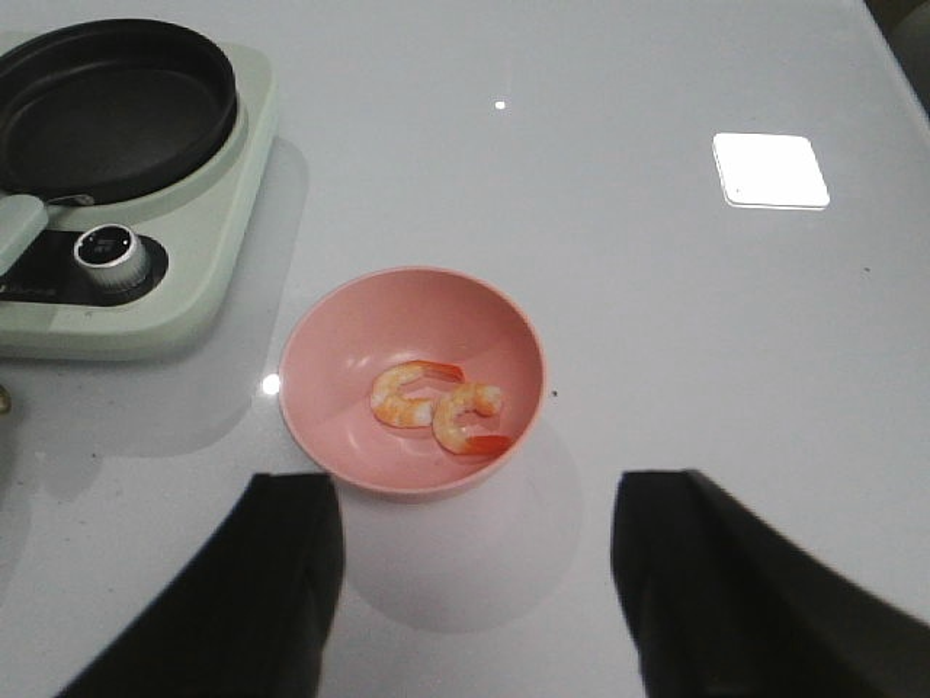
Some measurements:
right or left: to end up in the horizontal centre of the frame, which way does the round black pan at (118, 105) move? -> Right.
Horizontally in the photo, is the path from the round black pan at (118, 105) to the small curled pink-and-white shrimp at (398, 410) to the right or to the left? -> Right.
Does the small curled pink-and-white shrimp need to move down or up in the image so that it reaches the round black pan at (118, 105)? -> Up.
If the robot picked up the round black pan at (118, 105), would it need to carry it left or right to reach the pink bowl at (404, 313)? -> Right.
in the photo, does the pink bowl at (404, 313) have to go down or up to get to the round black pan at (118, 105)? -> Up.
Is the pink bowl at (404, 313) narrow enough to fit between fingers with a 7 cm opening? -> No.
